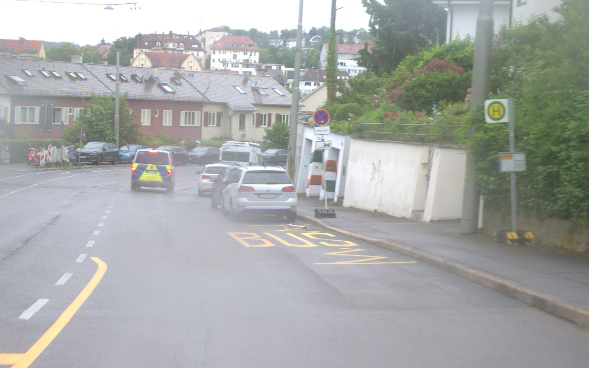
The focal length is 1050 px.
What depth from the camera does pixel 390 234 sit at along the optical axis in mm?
21770

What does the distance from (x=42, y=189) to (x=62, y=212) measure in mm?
13616

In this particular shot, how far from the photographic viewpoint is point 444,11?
61.7 meters

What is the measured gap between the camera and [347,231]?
76.7 feet

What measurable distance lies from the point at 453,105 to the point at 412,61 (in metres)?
25.6

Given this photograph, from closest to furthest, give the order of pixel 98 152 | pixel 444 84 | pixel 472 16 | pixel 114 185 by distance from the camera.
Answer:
pixel 444 84
pixel 114 185
pixel 472 16
pixel 98 152

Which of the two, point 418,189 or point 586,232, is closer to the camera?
point 586,232

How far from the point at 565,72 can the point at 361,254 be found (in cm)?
459

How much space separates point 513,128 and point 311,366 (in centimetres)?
1255

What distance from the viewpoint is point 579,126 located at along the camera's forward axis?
16.6 m

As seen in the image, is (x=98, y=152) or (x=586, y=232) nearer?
(x=586, y=232)

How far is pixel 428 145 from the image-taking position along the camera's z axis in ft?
88.3

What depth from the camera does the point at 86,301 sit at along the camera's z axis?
474 inches

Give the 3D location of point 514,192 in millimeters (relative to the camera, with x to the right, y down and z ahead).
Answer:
(4153, 229, 19676)

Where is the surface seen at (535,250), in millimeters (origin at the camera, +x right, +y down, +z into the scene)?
(4003, 1143, 17352)

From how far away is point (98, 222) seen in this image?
2593cm

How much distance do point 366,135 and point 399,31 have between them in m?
28.0

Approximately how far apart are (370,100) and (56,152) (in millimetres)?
27822

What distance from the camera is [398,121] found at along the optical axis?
30.2m

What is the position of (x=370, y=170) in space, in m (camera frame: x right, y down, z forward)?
(2.45, -0.31, 33.06)

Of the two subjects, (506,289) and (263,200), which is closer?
(506,289)

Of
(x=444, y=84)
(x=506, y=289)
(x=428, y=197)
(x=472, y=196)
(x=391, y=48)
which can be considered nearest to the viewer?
(x=506, y=289)

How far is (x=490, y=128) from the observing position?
20629 mm
